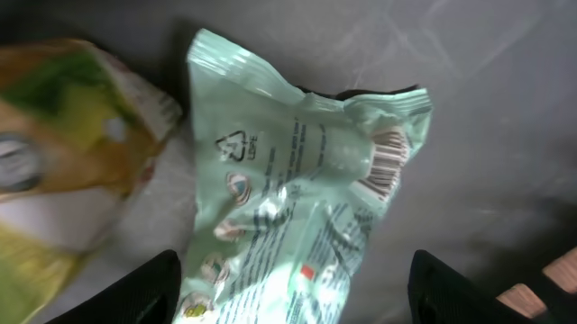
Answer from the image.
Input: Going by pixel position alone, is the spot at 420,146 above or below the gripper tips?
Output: Above.
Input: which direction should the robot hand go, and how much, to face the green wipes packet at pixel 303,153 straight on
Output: Right: 0.2 inches and up: 1.3 inches.
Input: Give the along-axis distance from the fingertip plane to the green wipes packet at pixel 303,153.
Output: Approximately 0.6 inches.
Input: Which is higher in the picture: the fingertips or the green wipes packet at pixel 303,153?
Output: The green wipes packet at pixel 303,153.
